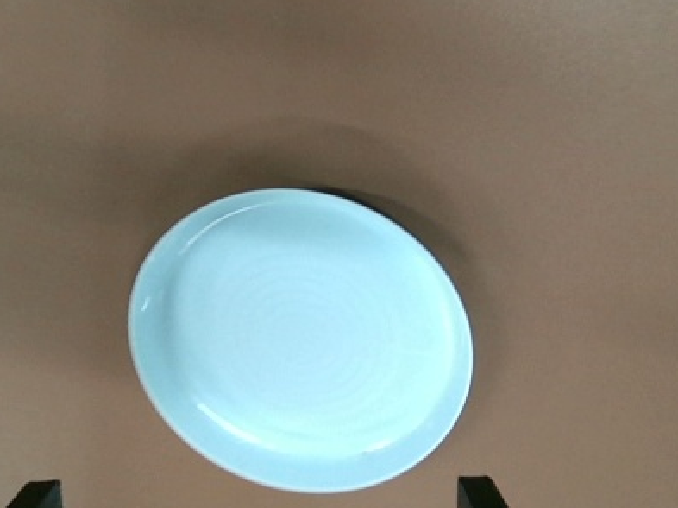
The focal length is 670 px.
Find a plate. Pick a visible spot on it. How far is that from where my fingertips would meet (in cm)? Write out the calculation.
Where the fingertips would meet: at (260, 489), depth ≈ 16.4 cm
Plate: at (297, 330), depth ≈ 36.2 cm
Ahead = object depth - fingertip depth = 36.2 - 16.4 = 19.8 cm
Right of the fingertips ≈ 0.7 cm
Down from the fingertips ≈ -1.4 cm
Straight-line distance = √(ahead² + right² + down²) = √(19.8² + 0.7² + (-1.4)²) = 19.9 cm
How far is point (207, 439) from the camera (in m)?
0.39
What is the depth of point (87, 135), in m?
0.34
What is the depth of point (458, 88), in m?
0.30
